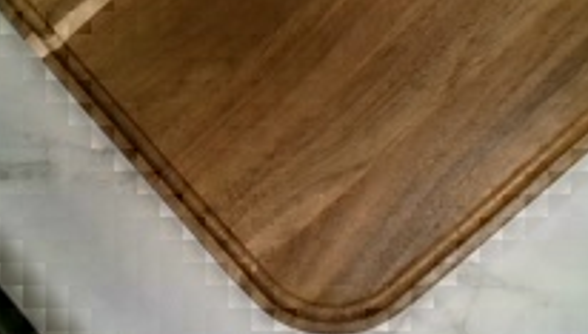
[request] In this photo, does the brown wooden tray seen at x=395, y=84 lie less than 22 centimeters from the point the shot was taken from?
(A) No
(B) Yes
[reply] (A) No
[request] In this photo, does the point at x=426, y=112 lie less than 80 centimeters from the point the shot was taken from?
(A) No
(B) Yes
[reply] (B) Yes
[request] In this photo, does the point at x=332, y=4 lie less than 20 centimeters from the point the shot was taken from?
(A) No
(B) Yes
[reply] (A) No
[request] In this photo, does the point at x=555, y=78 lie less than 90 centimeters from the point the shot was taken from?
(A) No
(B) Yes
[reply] (B) Yes
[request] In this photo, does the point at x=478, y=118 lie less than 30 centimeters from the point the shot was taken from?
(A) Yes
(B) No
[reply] (B) No
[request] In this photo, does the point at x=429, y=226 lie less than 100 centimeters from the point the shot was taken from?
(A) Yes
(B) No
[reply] (A) Yes
